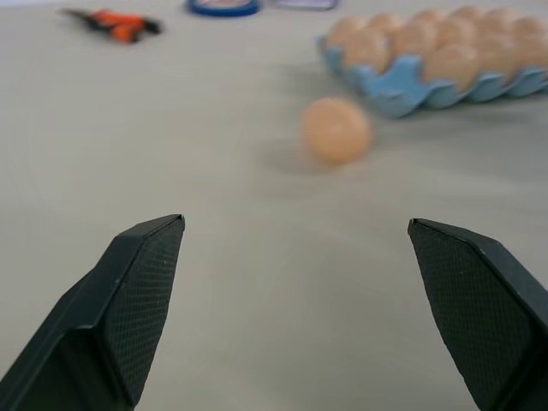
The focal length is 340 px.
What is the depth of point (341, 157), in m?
0.22
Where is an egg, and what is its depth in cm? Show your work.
Pixel: (335, 130)
Edges: (302, 139), (369, 122)
Size in the image = sqrt((369 - 302)**2 + (139 - 122)**2) = 69 px
Real size ~ 4.4 cm
Depth = focal length * real size / size in the image = 340 * 4.4 / 69 = 21.7 cm
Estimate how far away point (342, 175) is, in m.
0.23
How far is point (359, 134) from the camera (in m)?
0.21
